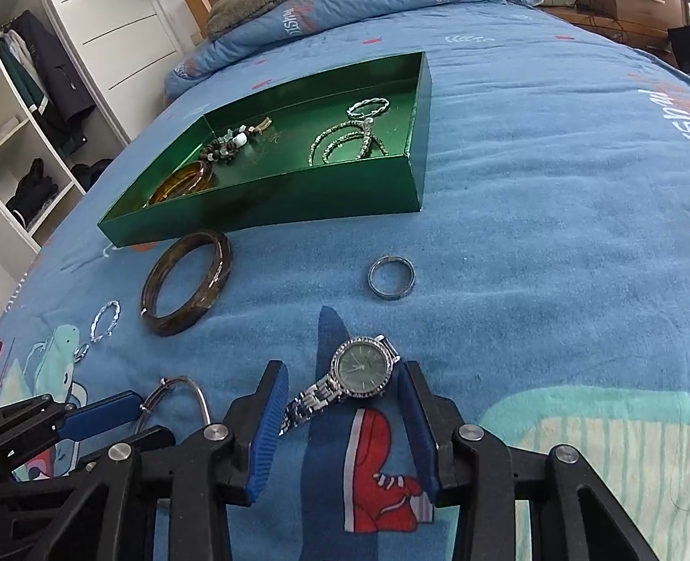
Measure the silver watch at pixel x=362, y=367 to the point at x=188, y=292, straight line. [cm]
12.8cm
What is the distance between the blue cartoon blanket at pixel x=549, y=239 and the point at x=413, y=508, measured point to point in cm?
12.6cm
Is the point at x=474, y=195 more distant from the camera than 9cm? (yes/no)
Yes
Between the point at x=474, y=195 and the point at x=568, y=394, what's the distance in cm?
11.1cm
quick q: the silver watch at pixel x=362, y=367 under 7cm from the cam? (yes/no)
No
